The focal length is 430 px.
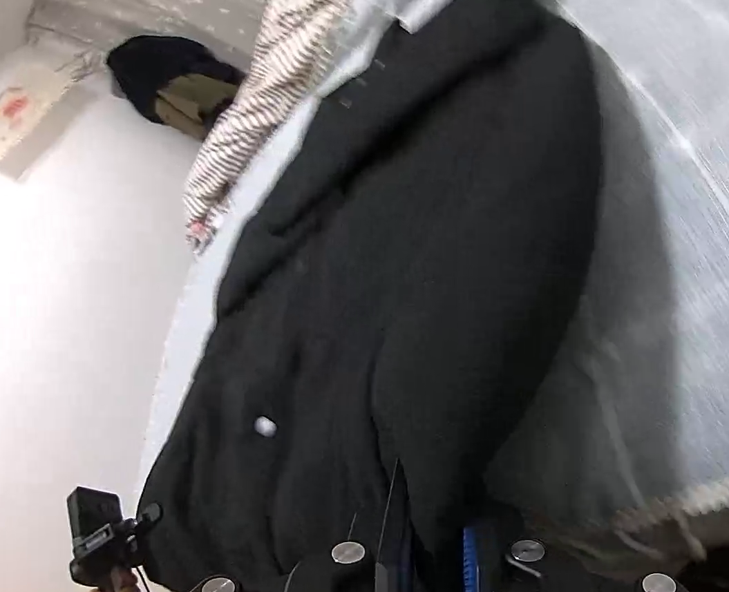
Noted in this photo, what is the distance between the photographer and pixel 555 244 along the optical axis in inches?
4.98

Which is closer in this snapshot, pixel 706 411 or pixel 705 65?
pixel 706 411

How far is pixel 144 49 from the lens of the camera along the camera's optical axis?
1.63 m

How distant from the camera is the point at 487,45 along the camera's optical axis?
0.779 ft

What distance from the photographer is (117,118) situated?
1713 millimetres

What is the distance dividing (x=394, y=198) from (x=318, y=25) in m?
0.70

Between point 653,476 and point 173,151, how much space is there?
213.8cm

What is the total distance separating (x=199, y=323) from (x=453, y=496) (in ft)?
2.83

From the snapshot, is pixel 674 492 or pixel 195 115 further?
pixel 195 115

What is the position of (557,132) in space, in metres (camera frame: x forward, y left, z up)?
(0.146, -0.072, 0.067)

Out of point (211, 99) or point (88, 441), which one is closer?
point (88, 441)

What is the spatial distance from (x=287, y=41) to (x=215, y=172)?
450 mm

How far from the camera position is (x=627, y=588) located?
0.05m

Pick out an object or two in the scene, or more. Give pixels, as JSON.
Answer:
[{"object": "metal snap", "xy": [264, 426]}]

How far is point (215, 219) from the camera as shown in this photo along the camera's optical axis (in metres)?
1.20

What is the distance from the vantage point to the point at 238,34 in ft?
5.54

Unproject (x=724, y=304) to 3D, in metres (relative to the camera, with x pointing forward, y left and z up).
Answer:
(0.097, -0.110, 0.001)

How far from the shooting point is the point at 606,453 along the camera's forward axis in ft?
0.38
